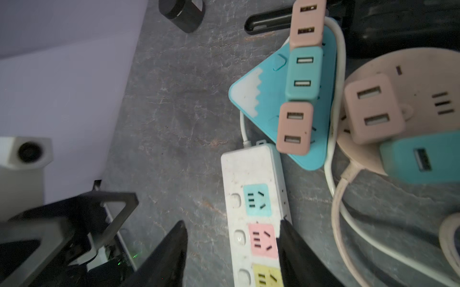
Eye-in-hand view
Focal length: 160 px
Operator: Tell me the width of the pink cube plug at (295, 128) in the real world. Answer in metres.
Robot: 0.026 metres
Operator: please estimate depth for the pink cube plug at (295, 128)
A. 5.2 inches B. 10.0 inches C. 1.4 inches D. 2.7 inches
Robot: A
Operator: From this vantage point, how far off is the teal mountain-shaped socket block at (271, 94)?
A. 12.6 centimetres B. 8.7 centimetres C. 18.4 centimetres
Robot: C
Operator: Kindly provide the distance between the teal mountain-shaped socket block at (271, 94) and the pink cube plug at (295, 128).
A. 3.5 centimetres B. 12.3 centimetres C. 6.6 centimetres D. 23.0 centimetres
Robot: C
